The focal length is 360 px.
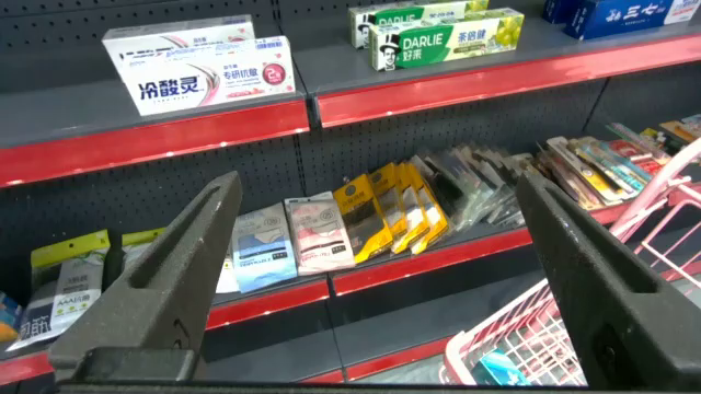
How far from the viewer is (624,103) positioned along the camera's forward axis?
108.2 cm

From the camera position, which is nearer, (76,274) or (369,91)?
(369,91)

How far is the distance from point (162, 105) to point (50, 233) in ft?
2.082

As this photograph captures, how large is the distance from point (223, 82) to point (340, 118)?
15.1cm

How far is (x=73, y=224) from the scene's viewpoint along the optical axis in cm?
83.6

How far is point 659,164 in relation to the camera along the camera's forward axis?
980mm

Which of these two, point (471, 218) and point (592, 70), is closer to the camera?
point (592, 70)

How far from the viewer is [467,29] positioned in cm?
50.0

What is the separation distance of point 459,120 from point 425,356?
2.277 ft

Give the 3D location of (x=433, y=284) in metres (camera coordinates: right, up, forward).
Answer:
(0.282, -0.255, 1.108)

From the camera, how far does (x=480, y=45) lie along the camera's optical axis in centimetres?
52.0

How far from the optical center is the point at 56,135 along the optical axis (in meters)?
0.420

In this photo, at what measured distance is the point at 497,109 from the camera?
0.952 metres

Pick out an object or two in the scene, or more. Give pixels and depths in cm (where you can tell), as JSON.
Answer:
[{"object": "white-and-red boxes", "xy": [203, 76], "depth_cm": 42.7}, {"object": "pink wire cart", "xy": [526, 327]}]

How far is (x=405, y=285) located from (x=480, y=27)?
756 mm

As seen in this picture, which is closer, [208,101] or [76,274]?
[208,101]

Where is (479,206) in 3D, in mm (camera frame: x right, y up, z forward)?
(317, -9, 823)

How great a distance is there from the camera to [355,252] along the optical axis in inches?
30.47
